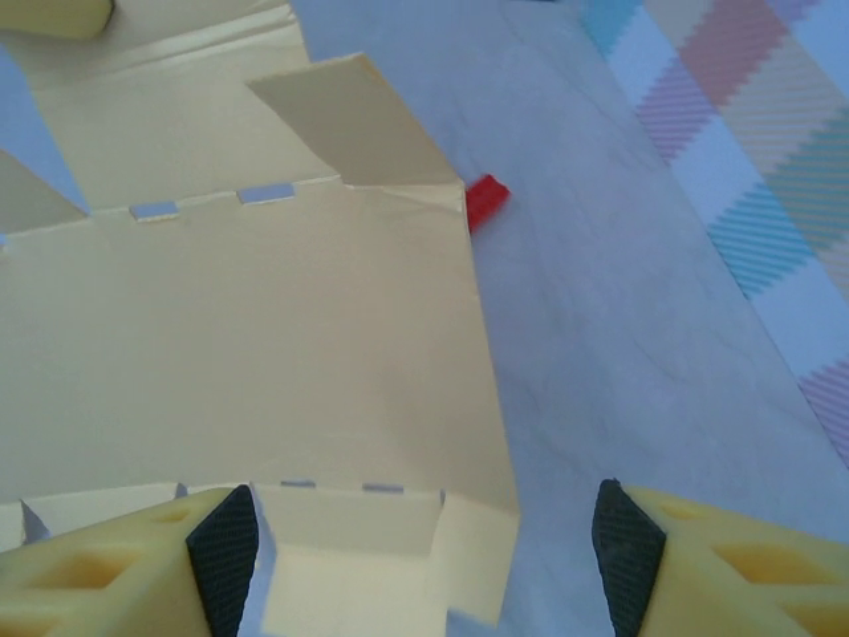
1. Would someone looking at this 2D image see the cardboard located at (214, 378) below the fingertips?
Nope
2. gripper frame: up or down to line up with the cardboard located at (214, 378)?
Down
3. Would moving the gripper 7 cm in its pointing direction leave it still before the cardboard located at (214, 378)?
Yep
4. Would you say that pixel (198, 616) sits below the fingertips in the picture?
Yep
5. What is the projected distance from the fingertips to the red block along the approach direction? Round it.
41 cm
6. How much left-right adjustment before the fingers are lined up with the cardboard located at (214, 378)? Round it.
Left: 9 cm
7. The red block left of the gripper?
Nope
